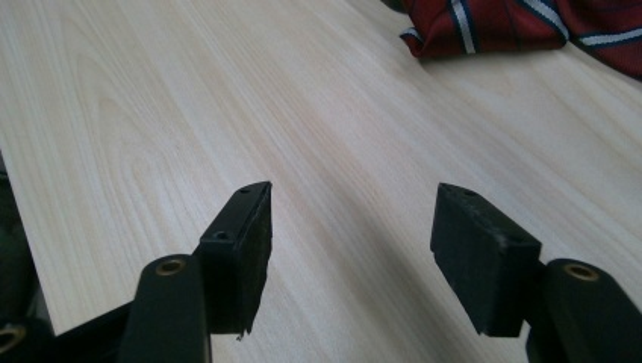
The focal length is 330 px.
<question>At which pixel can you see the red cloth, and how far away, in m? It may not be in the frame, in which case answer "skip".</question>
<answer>(521, 23), 0.143 m</answer>
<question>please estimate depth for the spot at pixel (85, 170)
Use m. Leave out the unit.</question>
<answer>0.182</answer>
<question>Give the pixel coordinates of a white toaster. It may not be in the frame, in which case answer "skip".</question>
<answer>skip</answer>
